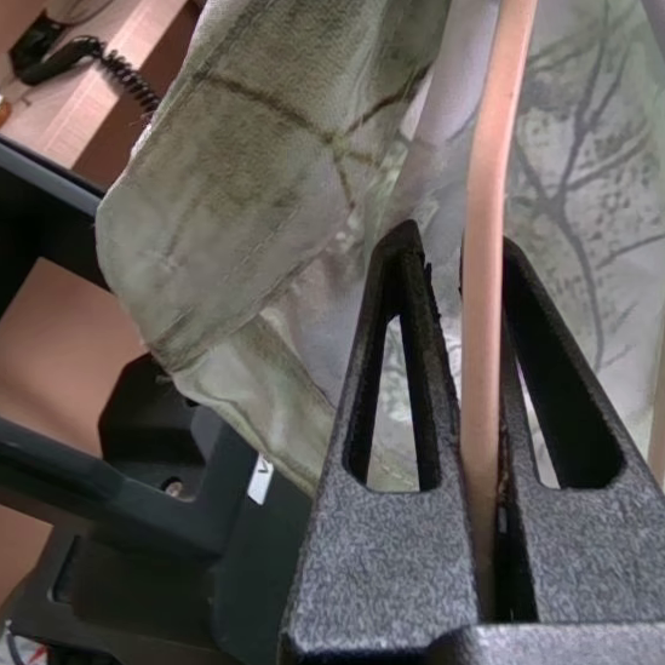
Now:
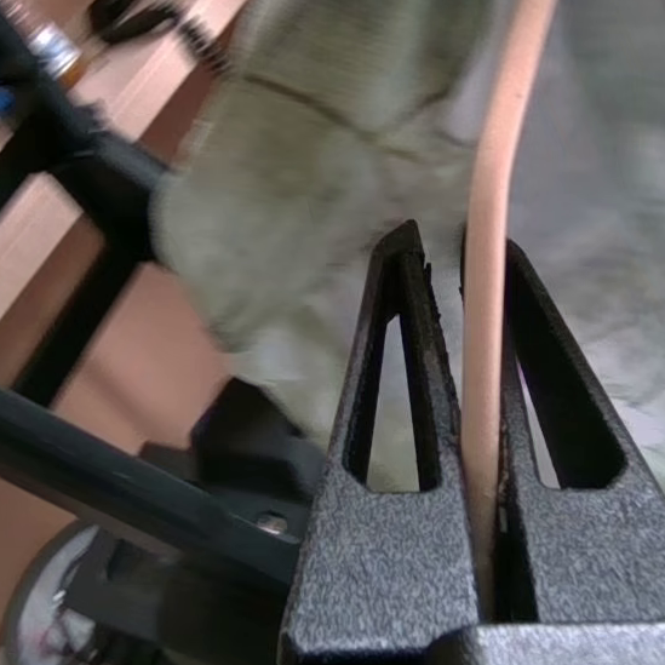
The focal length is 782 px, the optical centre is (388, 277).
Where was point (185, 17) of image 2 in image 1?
[106, 50]
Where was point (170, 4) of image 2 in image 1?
[91, 37]
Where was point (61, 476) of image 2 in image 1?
out of view
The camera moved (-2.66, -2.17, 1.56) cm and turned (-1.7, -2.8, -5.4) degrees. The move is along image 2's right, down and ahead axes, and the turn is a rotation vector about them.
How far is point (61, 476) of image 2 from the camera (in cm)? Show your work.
Same point in image 1: out of view, so can't triangulate
Estimated depth: about 20.0 cm
